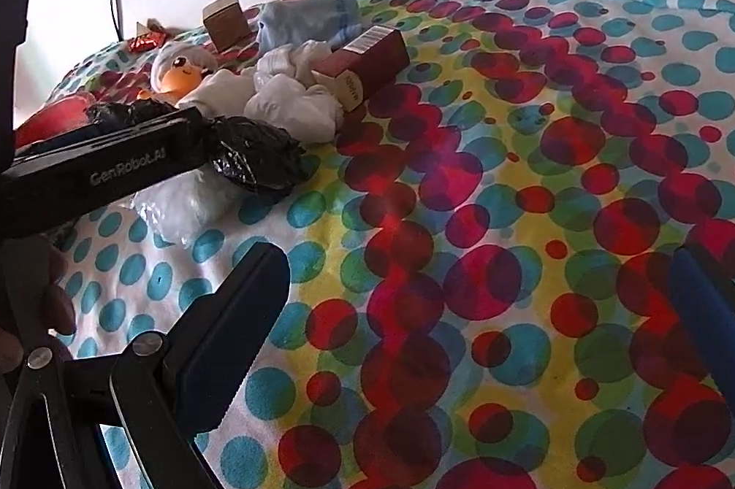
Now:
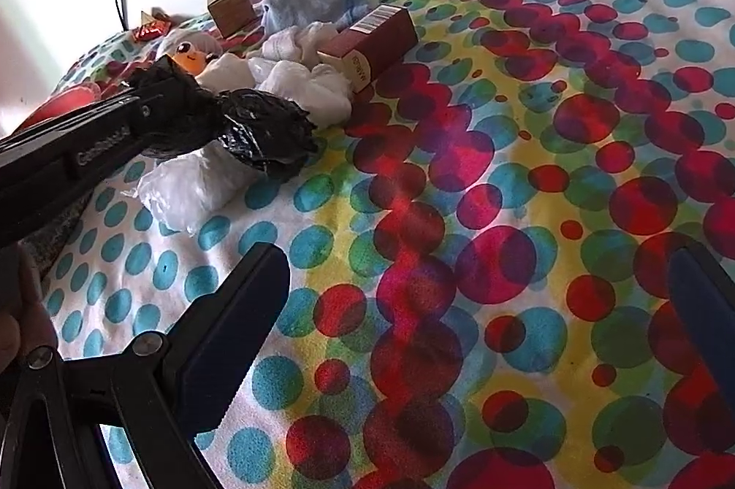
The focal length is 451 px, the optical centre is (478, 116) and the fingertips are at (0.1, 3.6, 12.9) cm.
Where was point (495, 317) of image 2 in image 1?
[482, 332]
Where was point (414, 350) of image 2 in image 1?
[403, 364]
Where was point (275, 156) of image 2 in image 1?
[267, 182]
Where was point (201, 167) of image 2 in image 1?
[197, 181]
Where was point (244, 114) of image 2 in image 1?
[238, 141]
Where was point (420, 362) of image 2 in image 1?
[408, 375]
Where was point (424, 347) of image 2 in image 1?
[412, 360]
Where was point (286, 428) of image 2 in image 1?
[278, 437]
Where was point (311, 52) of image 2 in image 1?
[305, 70]
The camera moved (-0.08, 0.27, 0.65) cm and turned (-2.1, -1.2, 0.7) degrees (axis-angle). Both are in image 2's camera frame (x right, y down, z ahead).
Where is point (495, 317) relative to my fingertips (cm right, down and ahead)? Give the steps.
Same point in image 1: (482, 332)
Lens distortion: too large to triangulate
Depth by eye ~ 15.7 cm
Right of the camera ~ 0.6 cm
Down from the camera ~ 7.5 cm
From the fingertips = (right, down, depth) - fingertips = (0.6, 7.5, 15.7) - (0.1, 3.6, 12.9) = (0.5, 3.9, 2.8) cm
Between the fingers? no
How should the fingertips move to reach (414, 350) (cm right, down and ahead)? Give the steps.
Same point in image 1: (403, 364)
Lens distortion: too large to triangulate
Depth by eye ~ 15.3 cm
Right of the camera ~ -2.4 cm
Down from the camera ~ 8.9 cm
From the fingertips = (right, down, depth) - fingertips = (-2.4, 8.9, 15.3) - (0.1, 3.6, 12.9) = (-2.5, 5.3, 2.4) cm
Between the fingers? no
